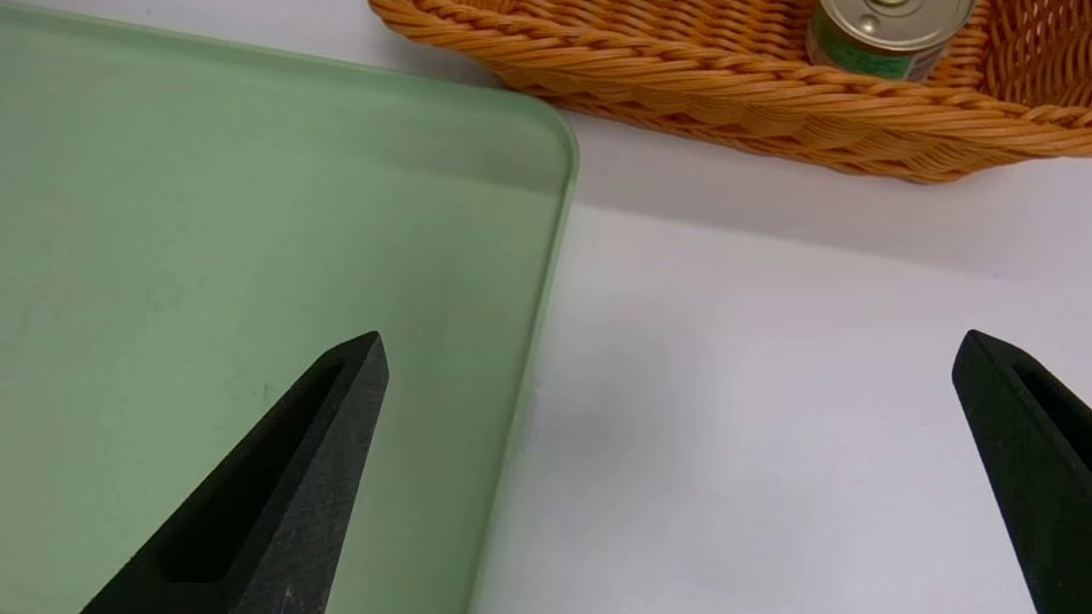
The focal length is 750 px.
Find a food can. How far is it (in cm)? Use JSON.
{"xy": [890, 14], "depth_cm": 30.7}
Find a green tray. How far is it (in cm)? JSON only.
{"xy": [166, 207], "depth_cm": 33.2}
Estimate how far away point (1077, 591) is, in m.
0.085
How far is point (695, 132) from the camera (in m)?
0.341
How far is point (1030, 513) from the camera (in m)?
0.095
